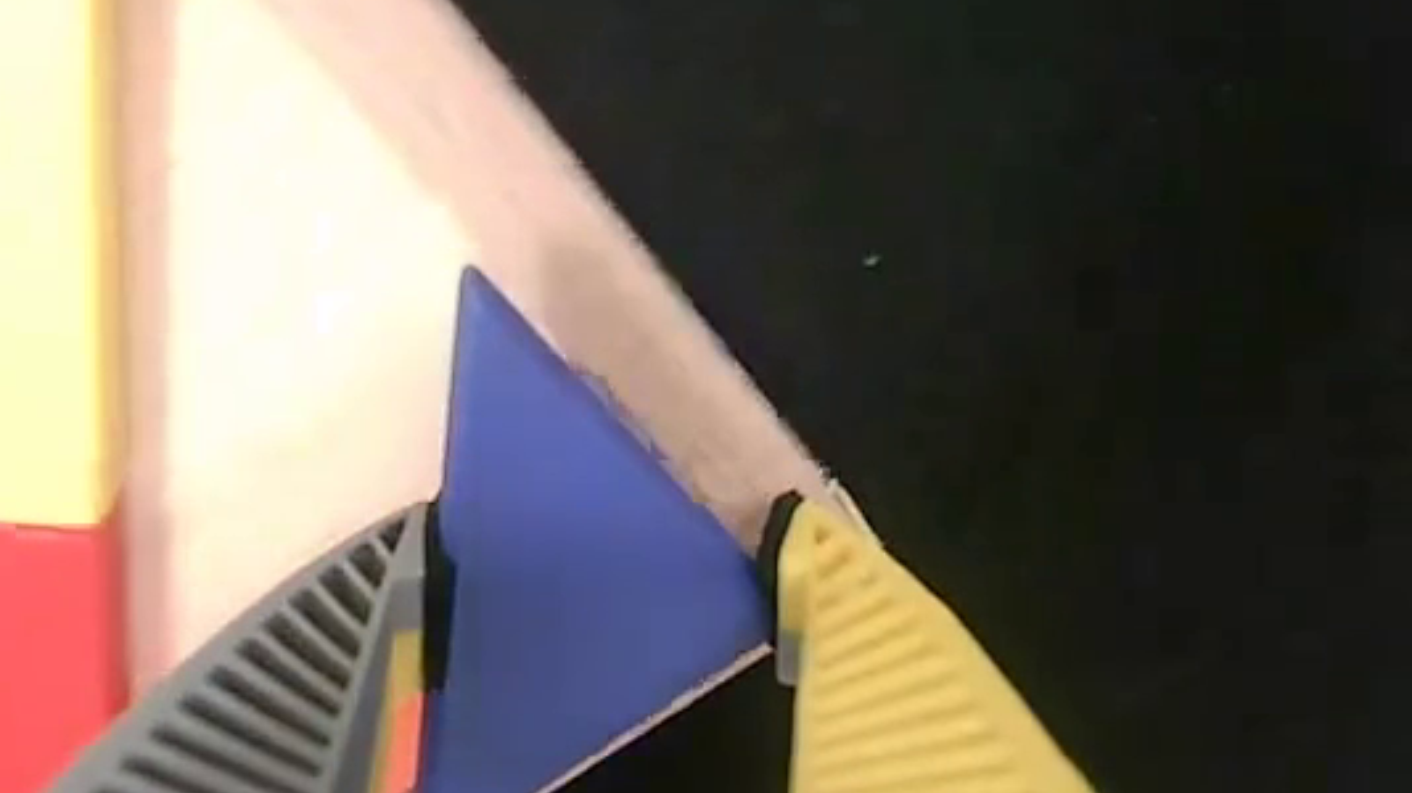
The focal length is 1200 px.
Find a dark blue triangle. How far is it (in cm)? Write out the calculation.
Position in the image: (559, 511)
Endpoints: (448, 567), (757, 582)
Apparent size = sqrt((757 - 448)^2 + (582 - 567)^2) = 309 px
True size ≈ 3.2 cm
Depth = focal length * true size / apparent size = 1200 * 3.2 / 309 = 12.4 cm
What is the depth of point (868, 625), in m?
0.108
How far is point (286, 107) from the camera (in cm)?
12.6
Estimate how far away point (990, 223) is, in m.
0.132
